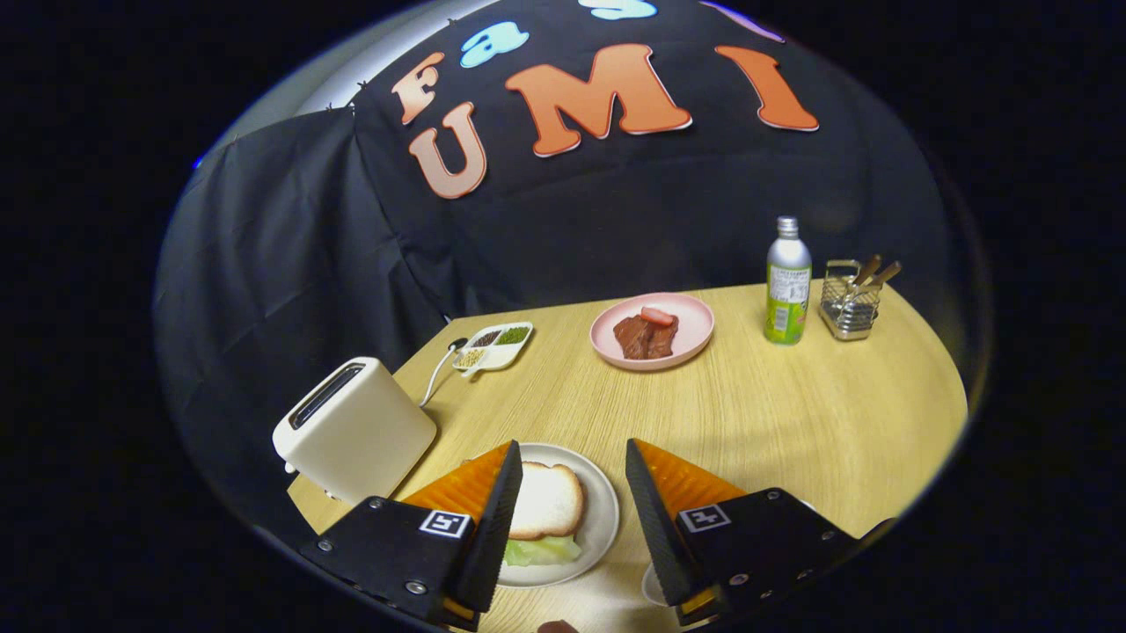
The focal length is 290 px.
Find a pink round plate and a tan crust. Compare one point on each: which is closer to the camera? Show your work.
Pink round plate: at (695, 331), depth ~ 42.5 cm
Tan crust: at (546, 501), depth ~ 21.5 cm
Depths: 21.5 < 42.5
Answer: tan crust
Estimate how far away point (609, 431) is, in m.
0.315
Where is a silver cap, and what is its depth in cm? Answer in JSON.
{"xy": [787, 225], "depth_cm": 24.8}
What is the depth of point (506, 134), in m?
0.544
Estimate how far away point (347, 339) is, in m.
0.793
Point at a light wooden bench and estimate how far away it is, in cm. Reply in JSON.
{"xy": [791, 412], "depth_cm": 23.4}
